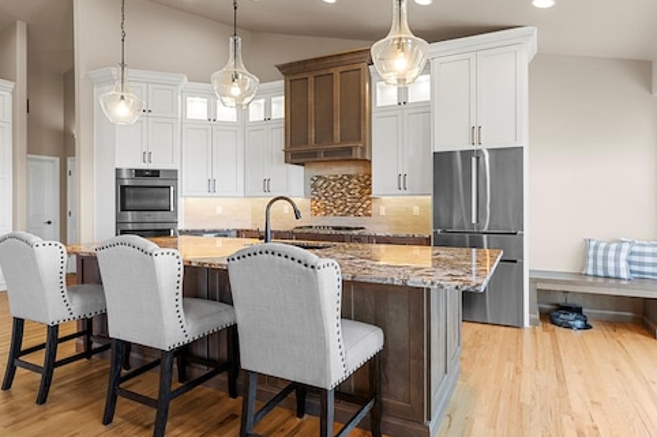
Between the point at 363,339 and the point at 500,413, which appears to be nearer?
the point at 363,339

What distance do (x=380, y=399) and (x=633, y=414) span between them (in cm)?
144

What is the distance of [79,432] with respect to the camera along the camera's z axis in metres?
2.23

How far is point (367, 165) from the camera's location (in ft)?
16.9

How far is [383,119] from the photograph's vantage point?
472cm

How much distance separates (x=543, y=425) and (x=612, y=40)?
3415 millimetres

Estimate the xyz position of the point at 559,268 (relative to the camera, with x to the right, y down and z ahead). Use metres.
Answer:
(2.43, 0.53, 4.41)

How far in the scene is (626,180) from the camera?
4.12 metres

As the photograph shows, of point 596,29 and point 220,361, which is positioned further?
point 596,29

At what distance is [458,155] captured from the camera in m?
4.13

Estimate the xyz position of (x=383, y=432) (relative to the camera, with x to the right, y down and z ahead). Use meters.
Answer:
(0.27, 1.04, 2.10)

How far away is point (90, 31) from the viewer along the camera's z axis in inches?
209

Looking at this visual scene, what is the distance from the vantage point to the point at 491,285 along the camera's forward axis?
13.0ft

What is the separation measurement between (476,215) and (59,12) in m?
5.95

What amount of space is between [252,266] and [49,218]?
7.01 metres

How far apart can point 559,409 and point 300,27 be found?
4.96m

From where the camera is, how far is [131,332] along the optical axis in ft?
7.17

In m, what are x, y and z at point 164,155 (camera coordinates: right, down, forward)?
(-2.02, -0.78, 5.44)

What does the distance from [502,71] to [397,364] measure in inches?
121

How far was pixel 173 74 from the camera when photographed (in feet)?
18.0

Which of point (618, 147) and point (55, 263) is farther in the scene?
point (618, 147)

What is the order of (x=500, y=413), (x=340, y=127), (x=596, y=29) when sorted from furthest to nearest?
(x=340, y=127)
(x=596, y=29)
(x=500, y=413)

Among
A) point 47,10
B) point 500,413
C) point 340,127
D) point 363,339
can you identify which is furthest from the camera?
point 47,10
